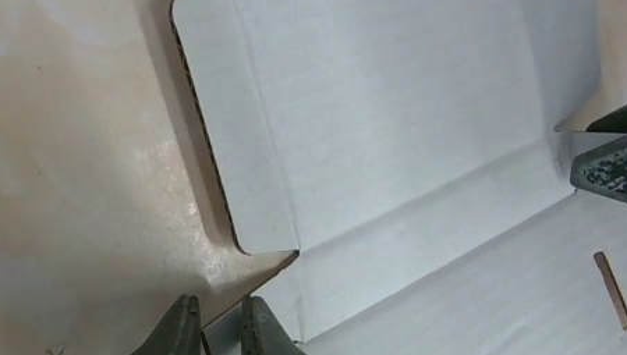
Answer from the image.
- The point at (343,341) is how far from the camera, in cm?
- I'd estimate 17 cm.
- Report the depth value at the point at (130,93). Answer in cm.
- Looks like 14 cm.
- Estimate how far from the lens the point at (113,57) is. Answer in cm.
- 14 cm from the camera.
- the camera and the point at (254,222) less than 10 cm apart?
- no
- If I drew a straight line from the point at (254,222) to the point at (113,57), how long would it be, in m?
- Straight line: 0.05 m.
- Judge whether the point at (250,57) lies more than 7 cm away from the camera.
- yes
